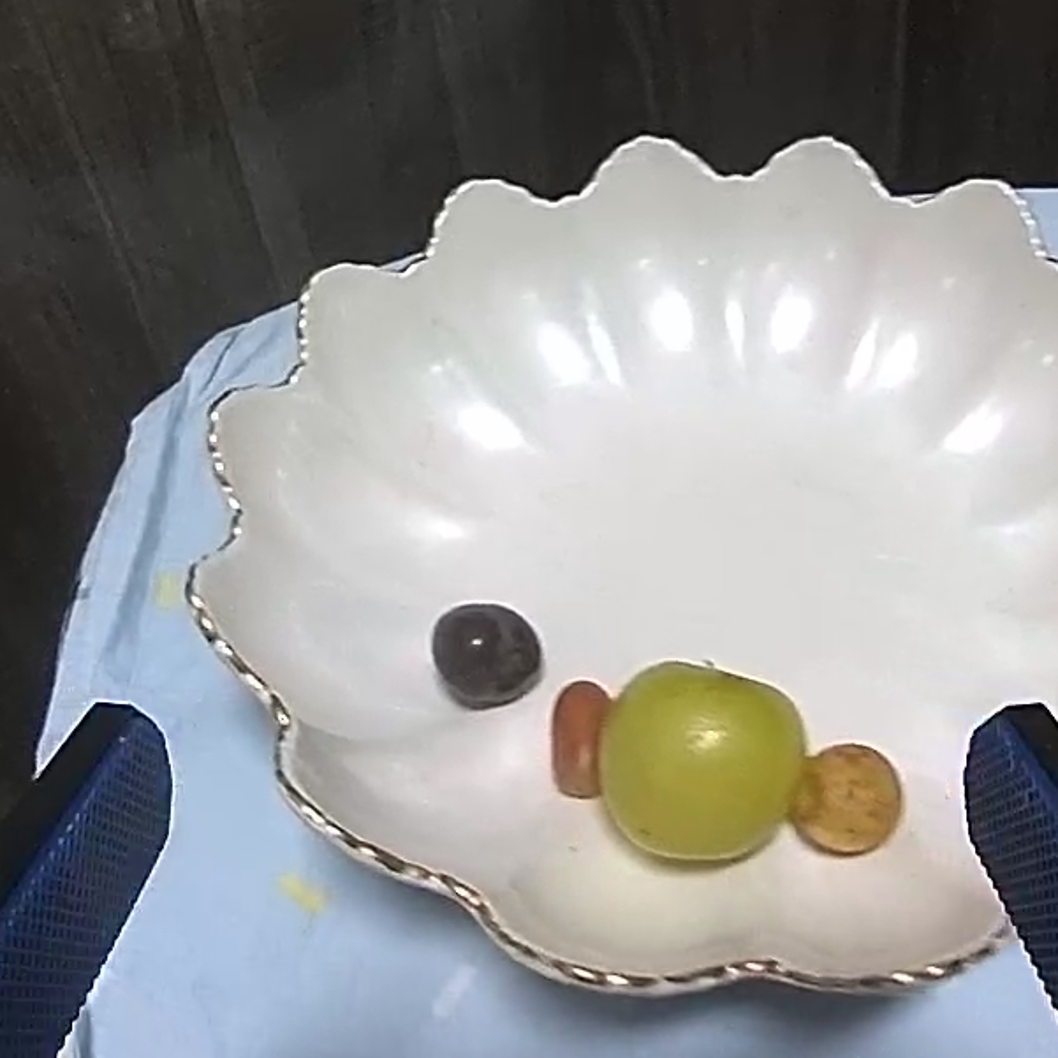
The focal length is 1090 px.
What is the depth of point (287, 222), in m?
0.47
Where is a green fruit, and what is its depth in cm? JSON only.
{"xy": [701, 750], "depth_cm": 22.5}
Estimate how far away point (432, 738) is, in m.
0.27
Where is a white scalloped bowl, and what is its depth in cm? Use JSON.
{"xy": [789, 425], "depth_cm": 35.4}
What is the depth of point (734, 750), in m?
0.23
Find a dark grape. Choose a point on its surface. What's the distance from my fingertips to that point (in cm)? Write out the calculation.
Where the fingertips would meet: at (566, 702), depth ≈ 13.1 cm
Dark grape: at (486, 655), depth ≈ 27.2 cm
Forward = object depth − fingertip depth = 27.2 − 13.1 = 14.1 cm
Right of the fingertips ≈ -2.1 cm
Down from the fingertips ≈ 2.5 cm
Distance = √(forward² + right² + down²) = √(14.1² + (-2.1)² + 2.5²) = 14.5 cm
